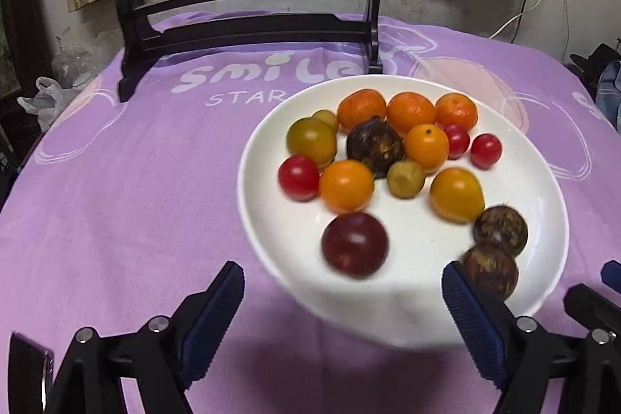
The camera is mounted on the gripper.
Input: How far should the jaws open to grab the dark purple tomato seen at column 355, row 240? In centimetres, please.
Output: ~3.7 centimetres.
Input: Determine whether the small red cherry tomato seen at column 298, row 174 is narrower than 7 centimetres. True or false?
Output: True.
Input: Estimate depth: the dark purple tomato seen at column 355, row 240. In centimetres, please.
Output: ~15.0 centimetres.
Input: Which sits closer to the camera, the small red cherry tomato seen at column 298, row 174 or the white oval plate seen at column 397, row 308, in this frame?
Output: The white oval plate.
